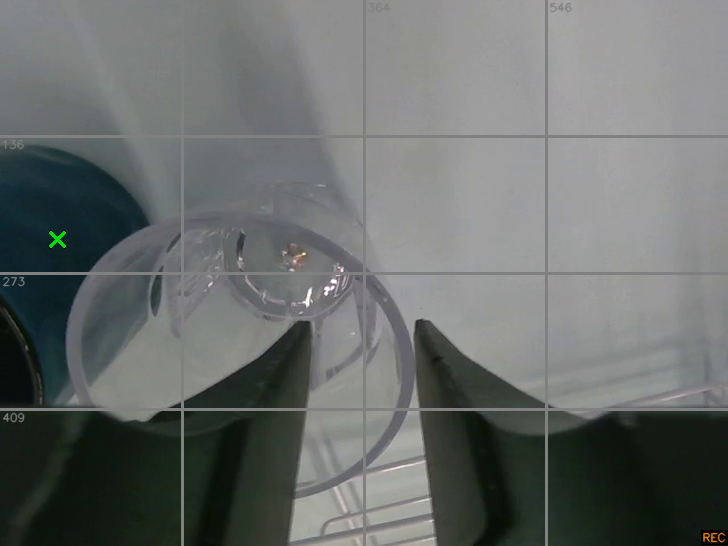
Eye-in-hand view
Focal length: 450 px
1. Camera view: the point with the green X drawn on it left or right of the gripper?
left
